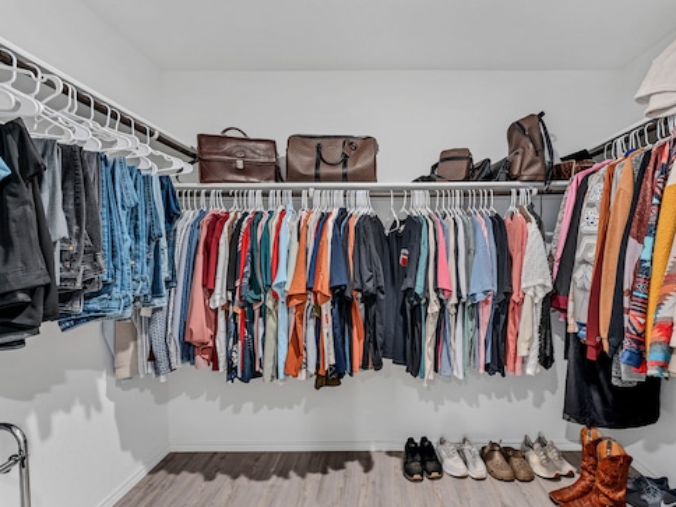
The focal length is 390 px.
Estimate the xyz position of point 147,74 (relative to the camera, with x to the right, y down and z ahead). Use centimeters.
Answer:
(-114, -108, 250)

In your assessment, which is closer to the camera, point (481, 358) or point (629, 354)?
point (629, 354)

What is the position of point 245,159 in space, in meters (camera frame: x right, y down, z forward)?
(-0.51, -0.53, 2.26)

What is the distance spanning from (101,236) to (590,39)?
101 inches

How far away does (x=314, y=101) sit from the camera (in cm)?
255

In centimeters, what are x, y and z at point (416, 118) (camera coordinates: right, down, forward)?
(52, -88, 247)

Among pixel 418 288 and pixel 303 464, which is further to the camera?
pixel 303 464

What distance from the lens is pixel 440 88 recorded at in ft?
8.05

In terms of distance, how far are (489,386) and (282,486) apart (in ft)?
4.47

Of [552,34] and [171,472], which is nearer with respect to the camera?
[552,34]

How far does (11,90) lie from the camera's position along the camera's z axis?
3.78 feet

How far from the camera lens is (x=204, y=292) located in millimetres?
2093

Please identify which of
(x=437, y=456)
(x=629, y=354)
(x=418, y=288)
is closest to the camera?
(x=629, y=354)

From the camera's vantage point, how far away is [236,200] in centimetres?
235

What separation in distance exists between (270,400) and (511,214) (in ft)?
6.22

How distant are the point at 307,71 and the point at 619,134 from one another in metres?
1.85

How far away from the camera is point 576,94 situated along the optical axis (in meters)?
2.37

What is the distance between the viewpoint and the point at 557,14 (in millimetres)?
1846

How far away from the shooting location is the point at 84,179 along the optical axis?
1.37 m

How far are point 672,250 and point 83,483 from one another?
8.57 ft

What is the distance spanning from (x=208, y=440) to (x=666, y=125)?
3.05 meters

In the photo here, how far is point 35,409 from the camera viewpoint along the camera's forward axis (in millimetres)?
1720

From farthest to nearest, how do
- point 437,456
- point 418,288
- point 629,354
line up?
point 437,456
point 418,288
point 629,354
